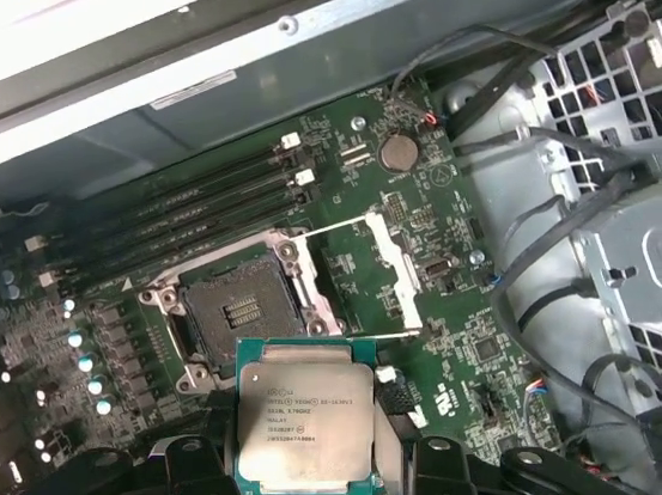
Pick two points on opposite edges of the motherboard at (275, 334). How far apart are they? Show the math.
True span ≈ 28.5 cm
Endpoints: (22, 426), (488, 257)
Span in the image = √((488 - 22)² + (426 - 257)²) = 496 px
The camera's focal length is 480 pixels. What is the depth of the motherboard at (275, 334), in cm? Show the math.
Depth = focal length × true span / span in the image = 480 × 28.5 / 496 = 27.6 cm
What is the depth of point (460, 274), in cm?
27.1
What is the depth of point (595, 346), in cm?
28.7
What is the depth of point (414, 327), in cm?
26.8
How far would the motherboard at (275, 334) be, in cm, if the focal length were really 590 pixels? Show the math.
Depth = focal length × true span / span in the image = 590 × 28.5 / 496 = 33.9 cm
